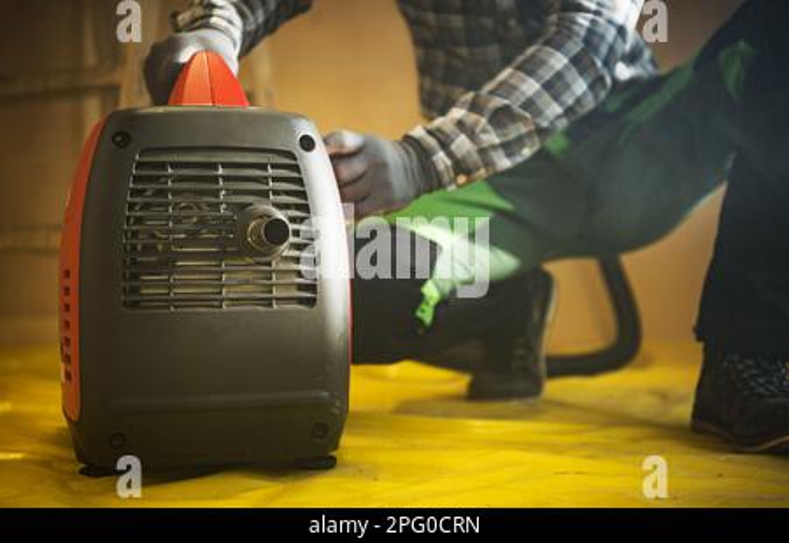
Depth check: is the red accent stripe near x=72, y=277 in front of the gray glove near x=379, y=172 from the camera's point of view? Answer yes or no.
yes
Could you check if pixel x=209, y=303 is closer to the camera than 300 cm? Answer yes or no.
yes
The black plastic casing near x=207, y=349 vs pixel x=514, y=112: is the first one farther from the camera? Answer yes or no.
no
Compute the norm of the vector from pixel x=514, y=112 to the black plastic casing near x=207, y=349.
about 582 mm
